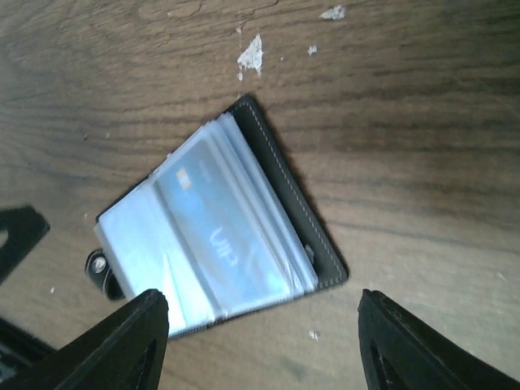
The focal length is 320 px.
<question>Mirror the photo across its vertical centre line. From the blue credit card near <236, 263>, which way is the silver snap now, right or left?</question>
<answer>right</answer>
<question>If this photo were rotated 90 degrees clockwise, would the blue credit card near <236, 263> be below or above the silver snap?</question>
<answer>below</answer>
